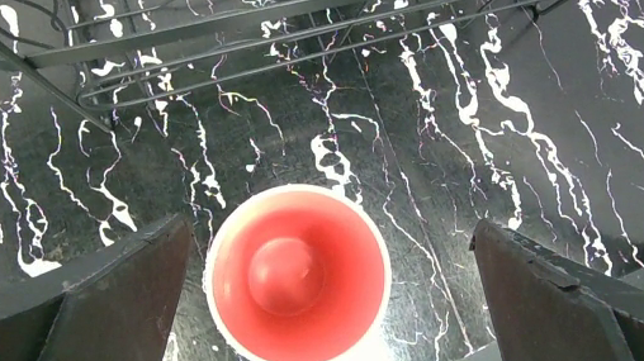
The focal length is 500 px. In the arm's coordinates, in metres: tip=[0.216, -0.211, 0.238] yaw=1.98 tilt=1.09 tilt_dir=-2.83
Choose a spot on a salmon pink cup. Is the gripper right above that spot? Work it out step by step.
Salmon pink cup: pixel (298, 276)
Where the gripper would land: (284, 252)
Offset right in the image ~ 0.009 m
Offset up in the image ~ -0.015 m
Image right, in the arm's axes = (cos(yaw), sin(yaw)) = (cos(1.98), sin(1.98)) = (-0.398, 0.917)
Image up, in the arm's axes = (-sin(yaw), cos(yaw)) = (-0.917, -0.398)
Move = offset right * image right + offset up * image up = 0.009 * (-0.398, 0.917) + (-0.015) * (-0.917, -0.398) = (0.010, 0.014) m
New position = tip + move = (0.216, -0.211) + (0.010, 0.014) = (0.226, -0.197) m
Distance to move = sqrt(0.010**2 + 0.014**2) = 0.017 m
Lined up (within 0.02 m)? 0.017 < 0.02, so yes
